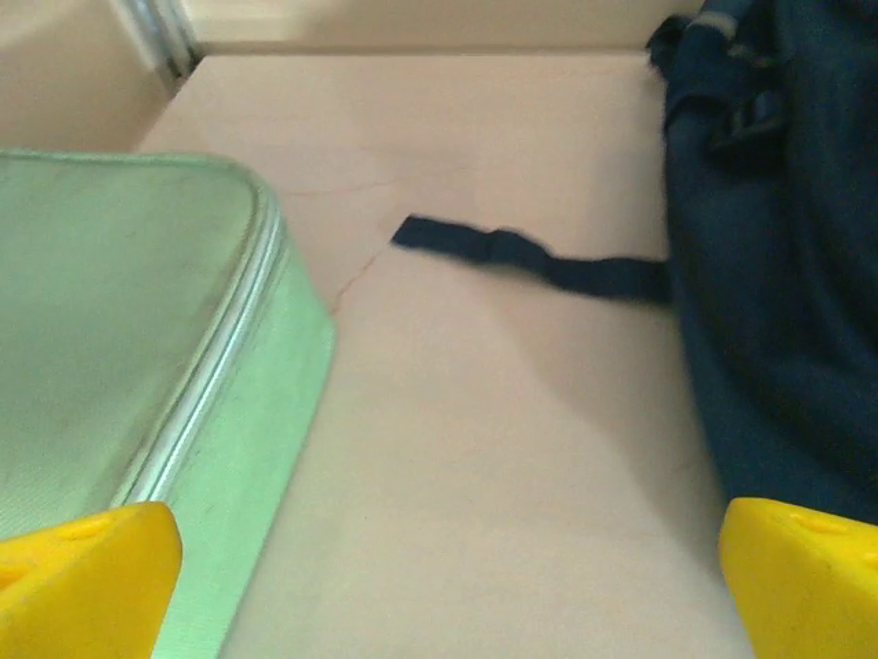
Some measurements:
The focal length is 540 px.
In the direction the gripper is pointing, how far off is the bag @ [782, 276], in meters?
0.119
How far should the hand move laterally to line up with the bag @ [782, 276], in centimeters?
12.5 to the right
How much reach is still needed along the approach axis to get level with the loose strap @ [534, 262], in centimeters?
21.2
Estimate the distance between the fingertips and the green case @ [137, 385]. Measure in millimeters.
122
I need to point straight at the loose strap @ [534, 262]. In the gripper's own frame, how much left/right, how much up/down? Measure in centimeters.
4.8 to the right; 2.3 down
